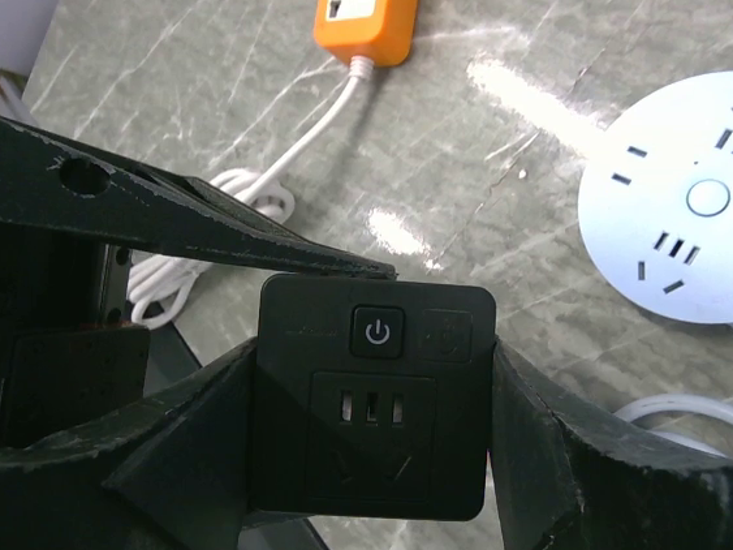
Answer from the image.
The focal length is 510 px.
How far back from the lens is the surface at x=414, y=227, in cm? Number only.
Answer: 30.1
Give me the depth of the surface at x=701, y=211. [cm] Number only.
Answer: 19.7
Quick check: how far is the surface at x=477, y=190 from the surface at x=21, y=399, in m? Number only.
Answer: 0.224
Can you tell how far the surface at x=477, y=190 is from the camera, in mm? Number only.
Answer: 281
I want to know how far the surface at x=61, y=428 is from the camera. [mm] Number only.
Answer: 145
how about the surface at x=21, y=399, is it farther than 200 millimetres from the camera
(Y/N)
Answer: N
